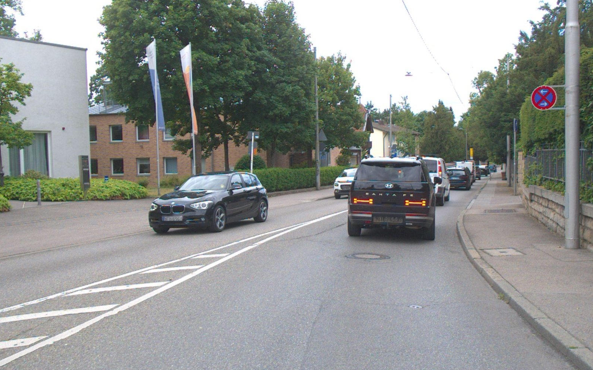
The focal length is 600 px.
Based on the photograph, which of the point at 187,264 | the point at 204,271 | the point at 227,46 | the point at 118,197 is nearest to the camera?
the point at 204,271

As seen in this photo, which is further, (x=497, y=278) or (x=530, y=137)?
(x=530, y=137)

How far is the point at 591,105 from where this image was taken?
33.9 feet

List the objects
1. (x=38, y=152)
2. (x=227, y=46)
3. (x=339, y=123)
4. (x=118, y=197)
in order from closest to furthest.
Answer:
1. (x=118, y=197)
2. (x=38, y=152)
3. (x=227, y=46)
4. (x=339, y=123)

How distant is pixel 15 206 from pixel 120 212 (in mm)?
4217

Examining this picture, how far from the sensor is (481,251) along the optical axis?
10.7 meters

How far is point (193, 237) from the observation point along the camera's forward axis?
529 inches

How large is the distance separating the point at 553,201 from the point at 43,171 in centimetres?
2561

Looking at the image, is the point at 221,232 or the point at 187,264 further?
the point at 221,232

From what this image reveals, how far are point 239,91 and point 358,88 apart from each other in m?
15.9

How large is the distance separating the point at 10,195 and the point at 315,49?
21.2 metres

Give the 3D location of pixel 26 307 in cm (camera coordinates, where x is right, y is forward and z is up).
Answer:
(-300, 670, -130)

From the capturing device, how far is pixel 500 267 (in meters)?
8.98

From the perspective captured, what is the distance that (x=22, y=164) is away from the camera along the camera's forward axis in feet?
96.9

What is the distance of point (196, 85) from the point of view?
31.0 meters

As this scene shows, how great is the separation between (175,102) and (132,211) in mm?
13107

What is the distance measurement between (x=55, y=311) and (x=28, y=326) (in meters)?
0.60

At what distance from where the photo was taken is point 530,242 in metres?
11.4

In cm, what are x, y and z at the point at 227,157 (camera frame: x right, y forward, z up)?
(-500, 4338, 193)

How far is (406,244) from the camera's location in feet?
40.0

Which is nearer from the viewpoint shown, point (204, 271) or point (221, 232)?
point (204, 271)

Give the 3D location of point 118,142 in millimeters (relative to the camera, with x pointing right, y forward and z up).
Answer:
(-16881, 56844, 3893)

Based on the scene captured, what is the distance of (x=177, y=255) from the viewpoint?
10.5 metres
